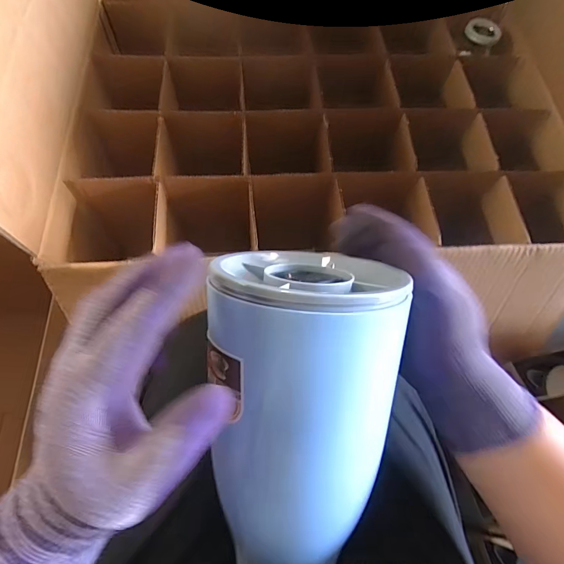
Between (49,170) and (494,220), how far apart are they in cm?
61.0

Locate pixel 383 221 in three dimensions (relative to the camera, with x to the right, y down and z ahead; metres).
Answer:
(0.081, -0.049, 0.299)

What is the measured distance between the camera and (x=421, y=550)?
0.315m

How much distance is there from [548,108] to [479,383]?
0.561 m

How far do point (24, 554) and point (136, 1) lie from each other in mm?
812

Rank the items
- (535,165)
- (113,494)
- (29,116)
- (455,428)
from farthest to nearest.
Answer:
(535,165) → (29,116) → (455,428) → (113,494)

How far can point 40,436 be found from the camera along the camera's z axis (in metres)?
0.184

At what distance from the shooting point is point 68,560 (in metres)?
0.196

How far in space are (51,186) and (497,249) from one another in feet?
1.876

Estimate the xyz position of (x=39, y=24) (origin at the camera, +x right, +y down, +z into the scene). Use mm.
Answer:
(-297, -316, 455)

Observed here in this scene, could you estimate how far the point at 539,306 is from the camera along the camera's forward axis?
0.563 meters

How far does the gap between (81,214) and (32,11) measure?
24.4 centimetres

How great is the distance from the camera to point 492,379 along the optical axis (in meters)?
0.272

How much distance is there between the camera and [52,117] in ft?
1.558

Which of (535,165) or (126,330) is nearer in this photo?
(126,330)

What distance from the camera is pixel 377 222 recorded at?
0.999ft

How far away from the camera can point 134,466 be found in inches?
6.81

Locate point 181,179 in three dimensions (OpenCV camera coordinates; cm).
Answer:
(-13.6, -14.0, 50.5)

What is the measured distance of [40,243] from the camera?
443 millimetres

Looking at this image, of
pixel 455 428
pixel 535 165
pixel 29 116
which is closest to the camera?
pixel 455 428

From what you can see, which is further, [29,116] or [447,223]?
[447,223]

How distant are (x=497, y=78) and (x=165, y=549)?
2.804 ft

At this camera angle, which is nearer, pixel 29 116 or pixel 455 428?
pixel 455 428
